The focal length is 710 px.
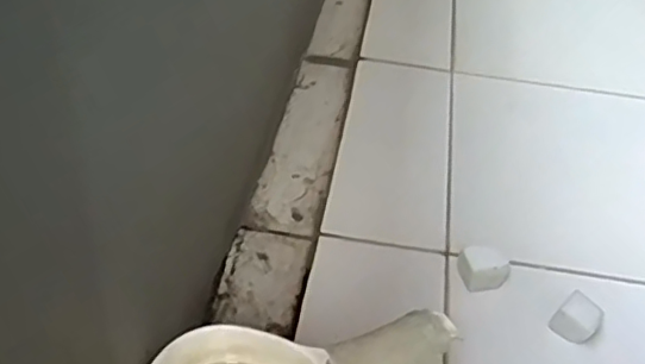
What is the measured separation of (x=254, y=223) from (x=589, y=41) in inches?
31.87

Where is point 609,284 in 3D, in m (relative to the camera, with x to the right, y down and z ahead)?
(0.316, 0.113, 0.788)

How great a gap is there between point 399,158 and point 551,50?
2.016 ft

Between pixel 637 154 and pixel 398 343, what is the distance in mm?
600

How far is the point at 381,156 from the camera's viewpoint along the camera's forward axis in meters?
0.930

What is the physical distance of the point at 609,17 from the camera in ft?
4.276

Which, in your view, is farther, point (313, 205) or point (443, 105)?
point (443, 105)

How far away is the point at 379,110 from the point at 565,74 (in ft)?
1.839

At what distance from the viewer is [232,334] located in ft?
1.926

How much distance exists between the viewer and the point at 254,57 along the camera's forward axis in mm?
1138

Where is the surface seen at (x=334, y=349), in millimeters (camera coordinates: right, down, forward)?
(10, 129, 562)

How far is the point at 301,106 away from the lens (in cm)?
102.7

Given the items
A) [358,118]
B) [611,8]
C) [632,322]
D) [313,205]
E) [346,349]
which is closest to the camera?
[346,349]

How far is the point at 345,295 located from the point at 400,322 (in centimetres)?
18.6

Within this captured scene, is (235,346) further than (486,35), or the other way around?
(486,35)

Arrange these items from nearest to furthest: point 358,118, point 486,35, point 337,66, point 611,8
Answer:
point 358,118 < point 337,66 < point 611,8 < point 486,35

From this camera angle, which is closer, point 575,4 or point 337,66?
point 337,66

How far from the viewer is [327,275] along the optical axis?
78.1 cm

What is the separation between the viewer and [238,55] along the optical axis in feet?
3.777

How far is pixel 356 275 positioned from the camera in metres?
0.780

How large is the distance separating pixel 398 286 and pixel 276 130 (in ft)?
1.064

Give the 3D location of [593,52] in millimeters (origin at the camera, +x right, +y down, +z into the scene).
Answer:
(504, -241, 1312)

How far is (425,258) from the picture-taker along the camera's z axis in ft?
2.621
